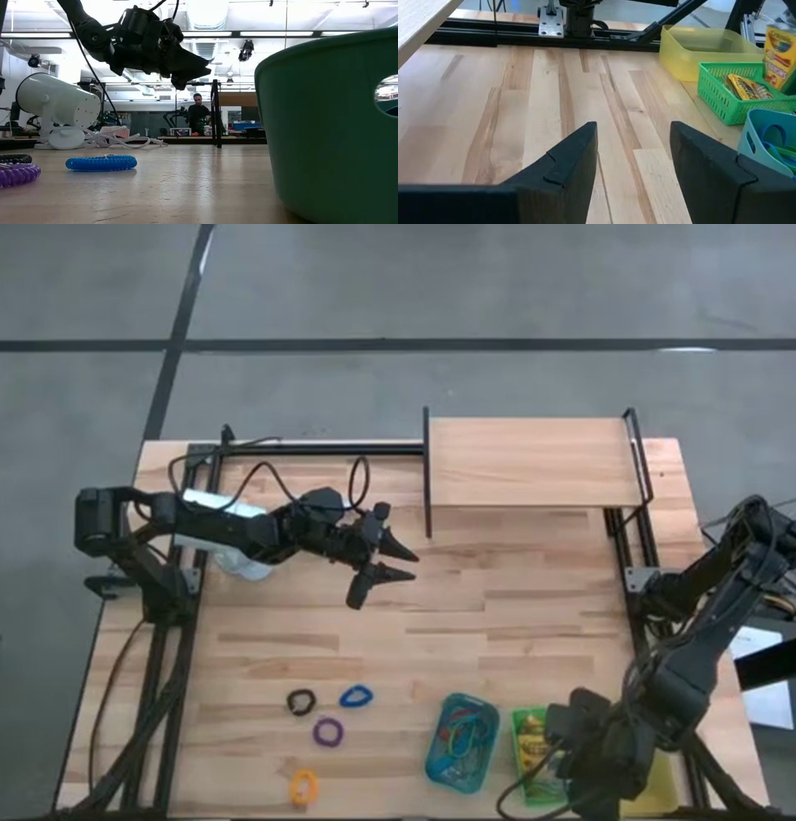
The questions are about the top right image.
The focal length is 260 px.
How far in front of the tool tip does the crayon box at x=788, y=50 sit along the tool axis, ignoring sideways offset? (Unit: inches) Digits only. 11.2
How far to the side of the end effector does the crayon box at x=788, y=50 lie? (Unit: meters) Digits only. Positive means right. 0.256
